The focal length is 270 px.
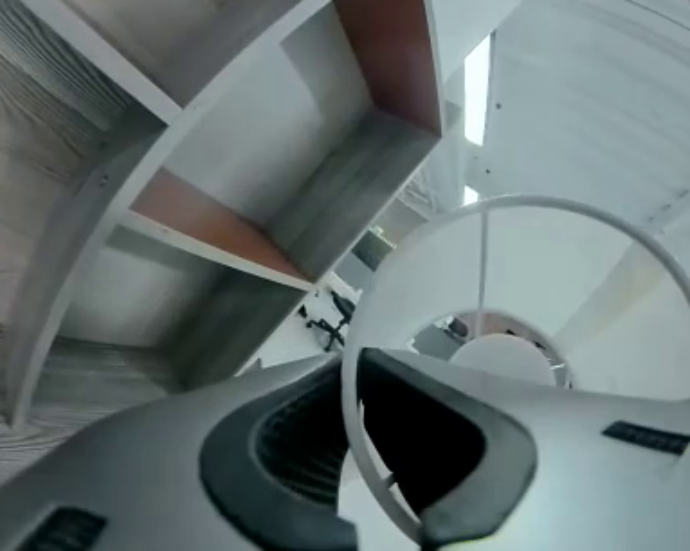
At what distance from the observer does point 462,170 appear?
3.440 meters

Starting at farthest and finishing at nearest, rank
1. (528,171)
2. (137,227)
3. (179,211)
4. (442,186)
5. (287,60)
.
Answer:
(442,186), (528,171), (287,60), (179,211), (137,227)

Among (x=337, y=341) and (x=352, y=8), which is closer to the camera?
(x=352, y=8)

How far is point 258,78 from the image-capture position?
0.238 metres

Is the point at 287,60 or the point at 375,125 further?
the point at 375,125

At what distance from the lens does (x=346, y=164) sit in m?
0.387

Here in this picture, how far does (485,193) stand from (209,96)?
4268 mm

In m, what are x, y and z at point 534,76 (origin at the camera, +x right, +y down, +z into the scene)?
(1.470, -1.458, 1.455)

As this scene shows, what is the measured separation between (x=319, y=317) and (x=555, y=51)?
3678 millimetres

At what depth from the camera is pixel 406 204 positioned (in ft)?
18.546

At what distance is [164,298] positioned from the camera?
36.5cm

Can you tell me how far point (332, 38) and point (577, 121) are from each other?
2421 mm

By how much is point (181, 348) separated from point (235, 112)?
386 millimetres

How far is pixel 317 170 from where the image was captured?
0.402m

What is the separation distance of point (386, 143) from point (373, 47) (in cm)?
14.2

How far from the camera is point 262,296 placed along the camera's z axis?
39.0 cm

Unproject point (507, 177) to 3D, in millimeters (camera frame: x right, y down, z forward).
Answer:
(2035, -1160, 2918)

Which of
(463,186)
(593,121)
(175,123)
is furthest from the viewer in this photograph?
(463,186)

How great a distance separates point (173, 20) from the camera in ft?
0.505

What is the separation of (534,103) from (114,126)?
268.2 centimetres

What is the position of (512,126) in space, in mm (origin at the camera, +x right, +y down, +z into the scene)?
(1655, -1392, 2125)

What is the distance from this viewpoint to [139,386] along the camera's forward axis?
339 mm

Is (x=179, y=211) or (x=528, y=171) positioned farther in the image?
(x=528, y=171)
